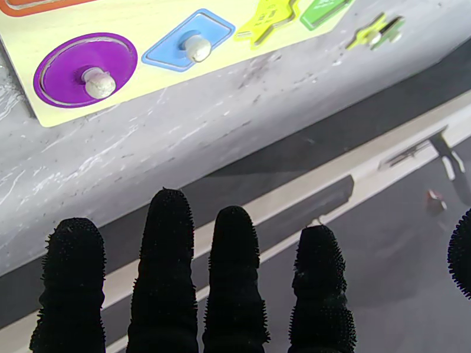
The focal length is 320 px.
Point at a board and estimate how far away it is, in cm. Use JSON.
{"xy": [148, 40], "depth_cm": 15.2}
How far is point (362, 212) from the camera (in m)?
0.636
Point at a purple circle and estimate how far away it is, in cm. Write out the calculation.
Pixel: (104, 51)
Edge pixels: (34, 87), (137, 53)
Apparent span = √((137 − 34)² + (87 − 53)²) = 108 px
Physical span ≈ 4.9 cm
Distance from the camera = focal length × physical span ÷ apparent span = 320 × 4.9 ÷ 108 = 14.5 cm
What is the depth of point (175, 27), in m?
0.154
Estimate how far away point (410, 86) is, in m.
0.722
